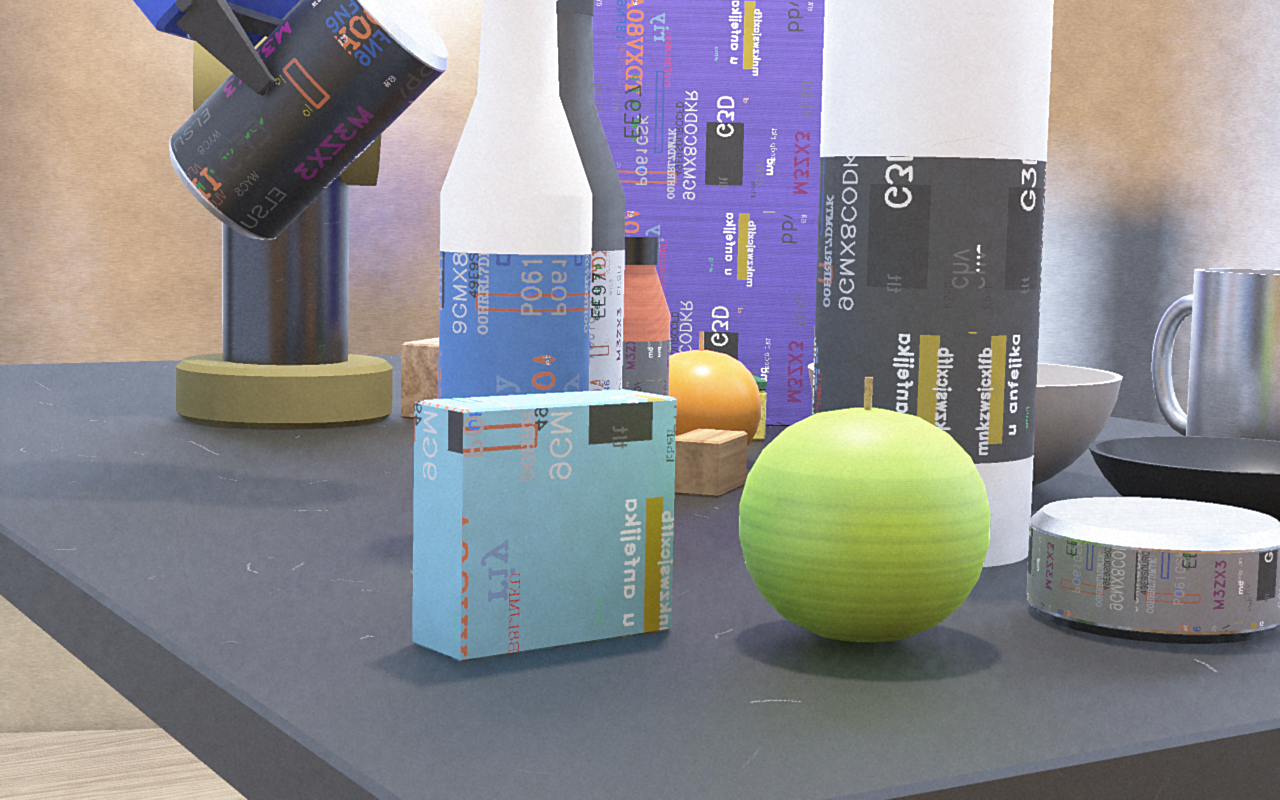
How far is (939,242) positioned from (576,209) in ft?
0.459

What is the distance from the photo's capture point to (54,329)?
3190mm

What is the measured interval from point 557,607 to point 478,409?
6.9 cm

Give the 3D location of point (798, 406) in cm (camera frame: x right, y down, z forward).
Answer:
(9.7, 0.4, 116.5)

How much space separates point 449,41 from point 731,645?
2785 millimetres

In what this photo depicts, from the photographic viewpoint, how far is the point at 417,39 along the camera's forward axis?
0.836 m

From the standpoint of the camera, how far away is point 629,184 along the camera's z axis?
1.153 meters

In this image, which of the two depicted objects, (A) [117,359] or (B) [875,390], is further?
(A) [117,359]

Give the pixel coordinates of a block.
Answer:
(710, 462)

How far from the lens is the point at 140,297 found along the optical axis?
3211 millimetres

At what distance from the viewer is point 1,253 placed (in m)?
3.161

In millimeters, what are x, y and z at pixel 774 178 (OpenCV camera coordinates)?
(82, -134, 1151)

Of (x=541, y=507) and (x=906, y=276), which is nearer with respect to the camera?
(x=541, y=507)

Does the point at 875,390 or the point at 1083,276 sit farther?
the point at 1083,276

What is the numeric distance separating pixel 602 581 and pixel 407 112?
2.757 meters

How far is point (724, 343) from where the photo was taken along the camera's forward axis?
45.75 inches

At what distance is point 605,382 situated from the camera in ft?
2.640

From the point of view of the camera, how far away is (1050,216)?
3.503 m
